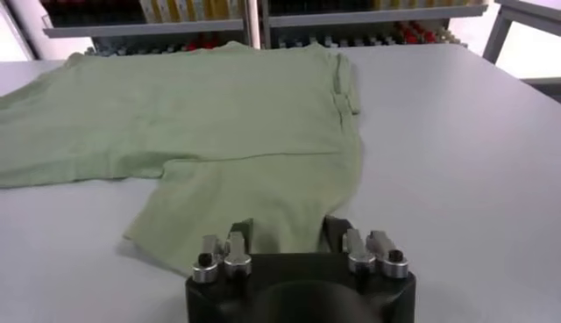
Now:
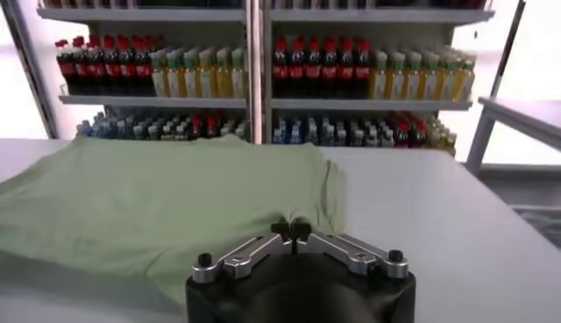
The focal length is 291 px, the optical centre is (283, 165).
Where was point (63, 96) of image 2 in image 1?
[47, 29]
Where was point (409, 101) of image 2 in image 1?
[418, 9]
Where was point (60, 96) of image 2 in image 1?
[44, 30]
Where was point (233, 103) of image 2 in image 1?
[229, 24]
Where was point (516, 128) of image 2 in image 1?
[536, 27]
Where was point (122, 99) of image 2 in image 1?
[109, 28]
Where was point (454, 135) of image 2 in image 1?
[465, 45]
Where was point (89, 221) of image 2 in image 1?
[102, 122]
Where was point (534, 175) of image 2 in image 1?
[544, 89]
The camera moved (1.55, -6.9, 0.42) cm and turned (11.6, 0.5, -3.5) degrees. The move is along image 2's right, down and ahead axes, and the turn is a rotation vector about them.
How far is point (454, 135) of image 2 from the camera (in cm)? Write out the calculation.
Same point in image 1: (465, 45)
Lens distortion: small
With the camera's turn undone = (465, 45) rotated by (-11.6, -0.5, 3.5) degrees = (456, 120)
Shift in y = 120 - 135 = -15 px
Pixels from centre = 120 - 165 = -45 px
Depth = (focal length * move down - pixels from centre * move ahead) / shift = (291 * (-6.9) - (-45) * 0.42) / (-15) = (-2007.9 - (-18.9)) / (-15) = -1989 / (-15) = 132.6 cm
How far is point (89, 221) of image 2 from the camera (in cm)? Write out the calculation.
Same point in image 1: (102, 122)
Lens distortion: small
With the camera's turn undone = (102, 122) rotated by (-11.6, -0.5, 3.5) degrees = (102, 170)
Shift in y = 170 - 221 = -51 px
Pixels from centre = 170 - 165 = 5 px
Depth = (focal length * move down - pixels from centre * move ahead) / shift = (291 * (-6.9) - 5 * 0.42) / (-51) = (-2007.9 - 2.1) / (-51) = -2010 / (-51) = 39.4 cm
